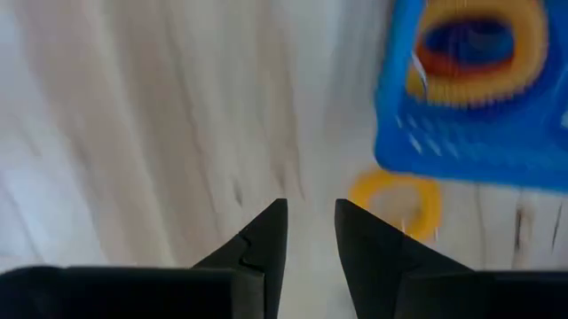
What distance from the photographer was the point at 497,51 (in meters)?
0.121

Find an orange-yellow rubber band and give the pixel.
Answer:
(397, 203)

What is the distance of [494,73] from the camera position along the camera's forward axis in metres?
0.117

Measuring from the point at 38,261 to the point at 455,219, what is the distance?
26.7 centimetres

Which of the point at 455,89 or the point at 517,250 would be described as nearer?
the point at 455,89

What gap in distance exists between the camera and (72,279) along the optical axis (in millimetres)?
35

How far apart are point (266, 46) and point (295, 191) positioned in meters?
0.080

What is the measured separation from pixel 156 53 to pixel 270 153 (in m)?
0.077

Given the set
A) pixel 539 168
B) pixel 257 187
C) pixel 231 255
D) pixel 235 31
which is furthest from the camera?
pixel 257 187

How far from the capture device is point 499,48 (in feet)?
0.397

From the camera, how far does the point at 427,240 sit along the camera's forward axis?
6.85 inches

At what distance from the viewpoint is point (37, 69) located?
15.0 cm

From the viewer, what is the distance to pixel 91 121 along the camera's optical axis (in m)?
0.158

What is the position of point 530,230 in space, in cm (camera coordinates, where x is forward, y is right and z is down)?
(16.9, 14.5, 4.1)

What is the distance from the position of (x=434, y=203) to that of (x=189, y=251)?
151 millimetres

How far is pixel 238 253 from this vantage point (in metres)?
0.065

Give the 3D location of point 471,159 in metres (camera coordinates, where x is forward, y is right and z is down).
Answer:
(0.107, 0.070, 0.000)
